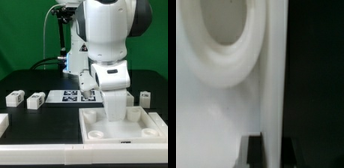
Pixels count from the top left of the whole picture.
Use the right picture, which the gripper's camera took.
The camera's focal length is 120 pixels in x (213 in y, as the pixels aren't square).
pixel (322, 46) z distance from camera	96mm
pixel (288, 75) depth	95mm
camera depth of pixel (290, 71)	94mm
pixel (313, 16) or pixel (293, 129) farther away	pixel (293, 129)
camera depth of pixel (291, 73)	94mm
pixel (300, 64) depth (from camera)	94mm
pixel (313, 16) to pixel (288, 75) straight line	30mm
